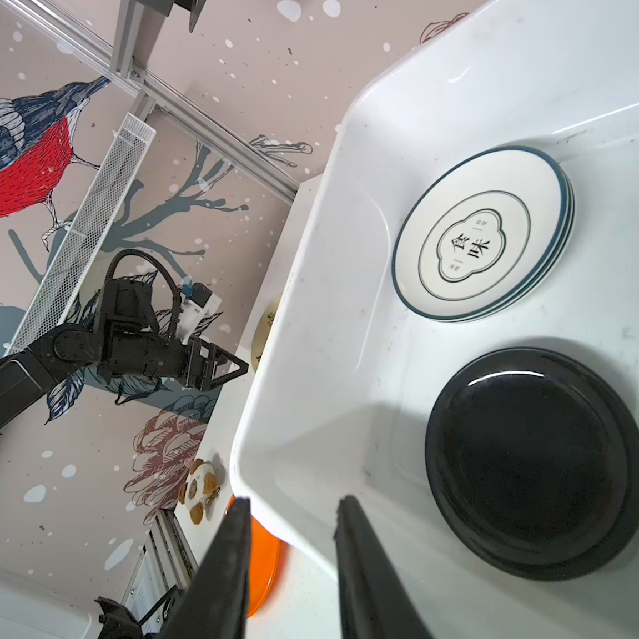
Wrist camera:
The black plate at (533, 443) sits 10.1 inches from the gripper's fingertips.
